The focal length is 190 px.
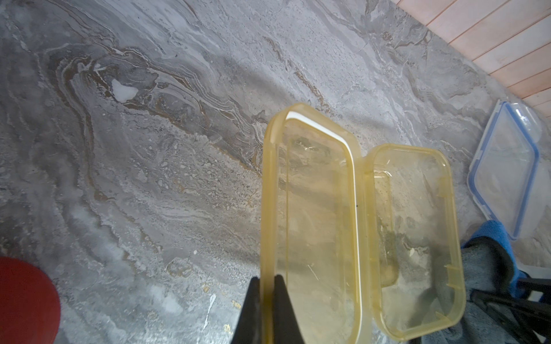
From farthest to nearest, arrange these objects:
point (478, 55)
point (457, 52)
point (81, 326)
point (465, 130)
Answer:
point (478, 55) → point (457, 52) → point (465, 130) → point (81, 326)

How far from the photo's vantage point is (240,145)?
207 mm

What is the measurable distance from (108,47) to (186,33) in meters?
0.072

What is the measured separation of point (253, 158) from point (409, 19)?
1.206 ft

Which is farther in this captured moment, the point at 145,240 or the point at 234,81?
the point at 234,81

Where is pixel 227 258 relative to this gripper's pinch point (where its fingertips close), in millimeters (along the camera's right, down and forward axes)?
(-42, 25, 94)

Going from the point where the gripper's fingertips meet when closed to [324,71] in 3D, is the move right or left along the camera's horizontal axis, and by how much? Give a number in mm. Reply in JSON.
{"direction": "right", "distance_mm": 72}

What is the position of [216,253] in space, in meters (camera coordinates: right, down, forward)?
(-0.052, 0.070, 0.186)

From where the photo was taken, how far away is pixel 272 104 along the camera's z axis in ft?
0.740

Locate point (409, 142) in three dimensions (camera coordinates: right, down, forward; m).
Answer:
(0.211, -0.047, 0.292)

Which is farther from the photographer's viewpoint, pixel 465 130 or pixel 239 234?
pixel 465 130

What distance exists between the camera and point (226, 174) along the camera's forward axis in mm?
199

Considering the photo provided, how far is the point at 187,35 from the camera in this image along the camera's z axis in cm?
20.3

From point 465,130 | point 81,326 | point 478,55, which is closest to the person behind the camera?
point 81,326

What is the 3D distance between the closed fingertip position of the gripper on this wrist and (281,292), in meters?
0.017

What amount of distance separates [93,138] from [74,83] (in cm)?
4.8

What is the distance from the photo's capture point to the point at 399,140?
11.26 inches

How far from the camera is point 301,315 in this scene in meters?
0.198

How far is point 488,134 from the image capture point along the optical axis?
1.152 ft

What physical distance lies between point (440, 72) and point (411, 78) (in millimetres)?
79

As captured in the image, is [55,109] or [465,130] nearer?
[55,109]

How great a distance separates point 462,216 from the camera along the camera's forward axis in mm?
310

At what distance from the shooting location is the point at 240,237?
19.5 centimetres

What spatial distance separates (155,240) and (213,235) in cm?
4.9

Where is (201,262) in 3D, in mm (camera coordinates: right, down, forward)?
(-65, 76, 181)

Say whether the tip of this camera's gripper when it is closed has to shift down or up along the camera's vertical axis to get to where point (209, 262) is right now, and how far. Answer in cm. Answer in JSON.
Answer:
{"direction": "down", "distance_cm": 2.6}

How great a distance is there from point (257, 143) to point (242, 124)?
2.5 centimetres
